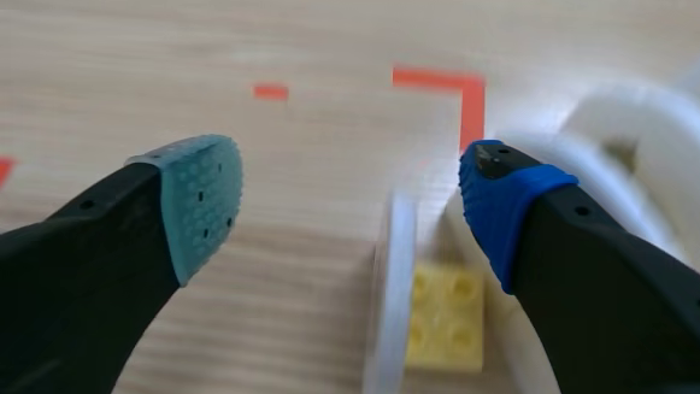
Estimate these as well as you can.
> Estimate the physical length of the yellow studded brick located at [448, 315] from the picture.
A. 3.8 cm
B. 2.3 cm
A
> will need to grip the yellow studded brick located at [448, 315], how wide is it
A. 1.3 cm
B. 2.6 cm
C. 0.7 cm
B
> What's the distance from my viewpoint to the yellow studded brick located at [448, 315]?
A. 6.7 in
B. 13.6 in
A
